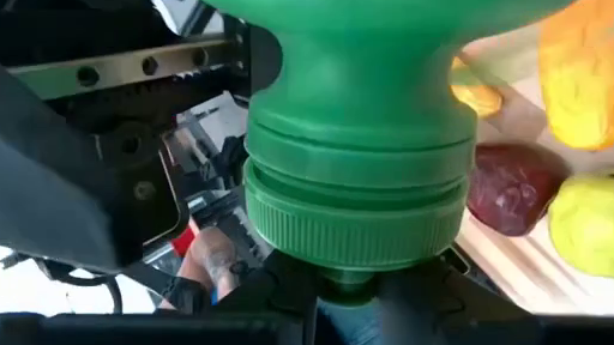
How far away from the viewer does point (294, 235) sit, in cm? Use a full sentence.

The camera sees point (294, 235) at a depth of 7.3 centimeters.

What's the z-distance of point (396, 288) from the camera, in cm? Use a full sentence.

Point (396, 288) lies at roughly 7.6 centimeters from the camera.

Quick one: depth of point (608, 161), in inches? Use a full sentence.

The camera sees point (608, 161) at a depth of 11.1 inches.

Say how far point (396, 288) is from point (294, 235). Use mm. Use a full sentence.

In the real scene, point (396, 288) and point (294, 235) are separated by 23 millimeters, point to point.

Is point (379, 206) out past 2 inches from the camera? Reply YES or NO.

YES

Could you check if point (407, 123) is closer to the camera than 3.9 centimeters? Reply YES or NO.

NO

